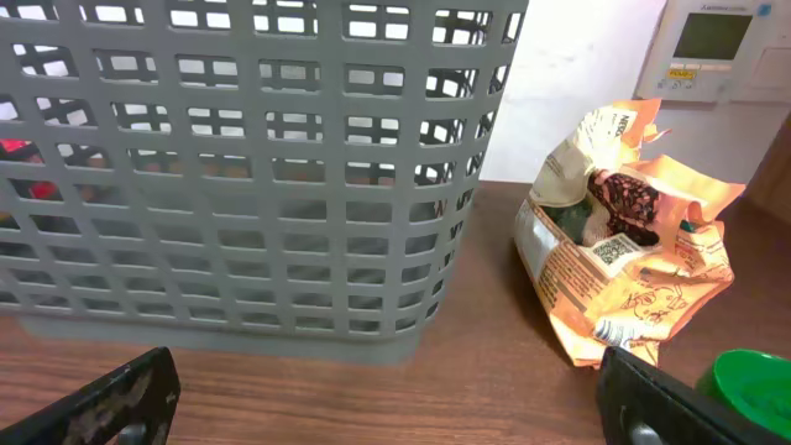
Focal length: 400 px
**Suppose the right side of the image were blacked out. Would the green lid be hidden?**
yes

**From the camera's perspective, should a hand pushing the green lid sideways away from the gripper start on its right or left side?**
left

